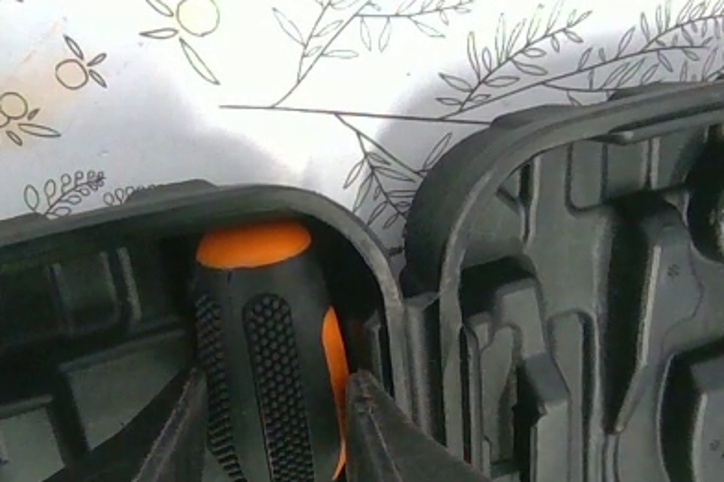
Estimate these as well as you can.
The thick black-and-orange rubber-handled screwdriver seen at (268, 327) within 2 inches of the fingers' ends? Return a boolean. true
